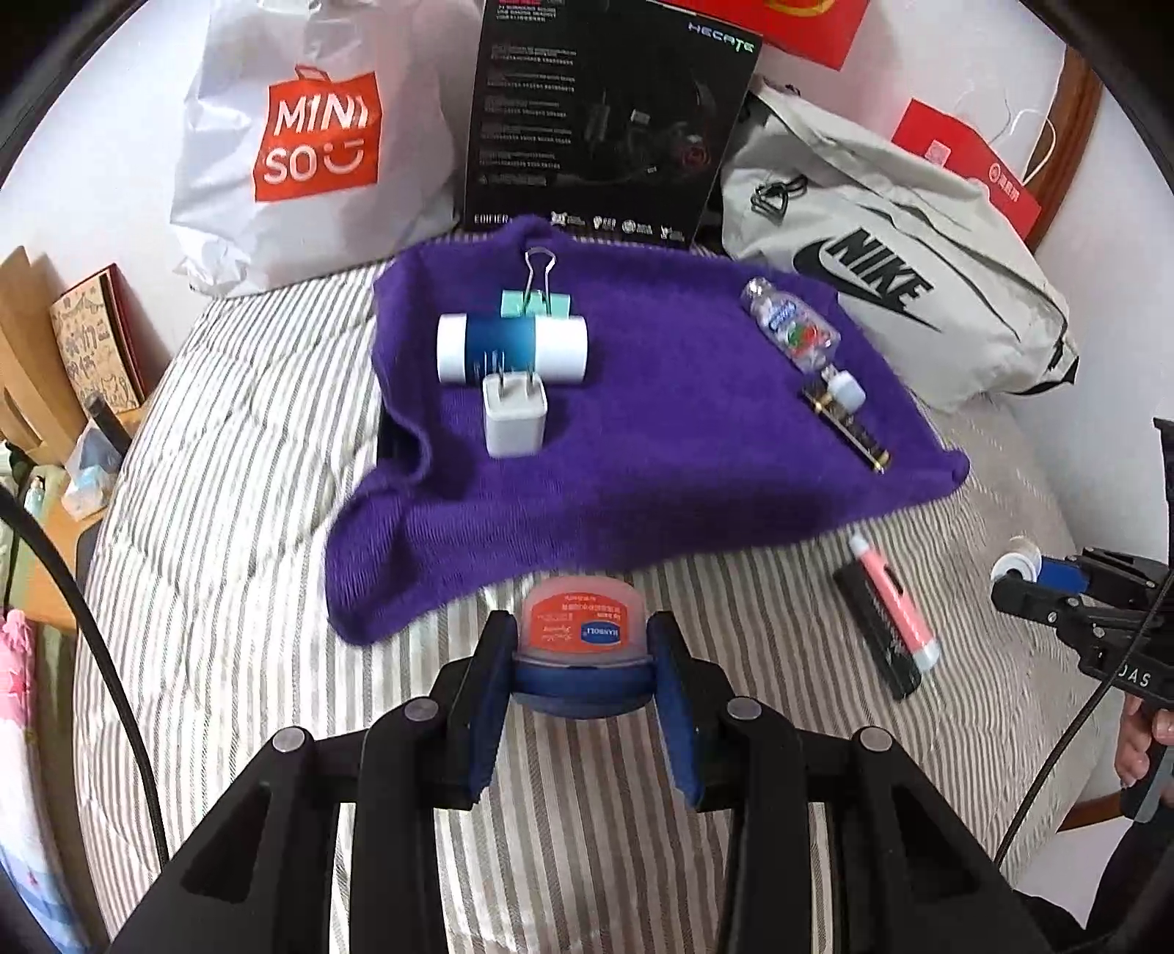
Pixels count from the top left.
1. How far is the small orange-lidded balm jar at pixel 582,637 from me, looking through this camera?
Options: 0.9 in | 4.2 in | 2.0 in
4.2 in
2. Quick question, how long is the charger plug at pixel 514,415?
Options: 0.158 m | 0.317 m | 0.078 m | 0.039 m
0.039 m
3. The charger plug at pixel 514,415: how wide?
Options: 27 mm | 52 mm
27 mm
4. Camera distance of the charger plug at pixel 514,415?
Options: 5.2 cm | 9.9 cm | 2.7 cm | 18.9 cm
18.9 cm
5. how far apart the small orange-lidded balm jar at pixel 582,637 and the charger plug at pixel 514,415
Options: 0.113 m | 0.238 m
0.113 m
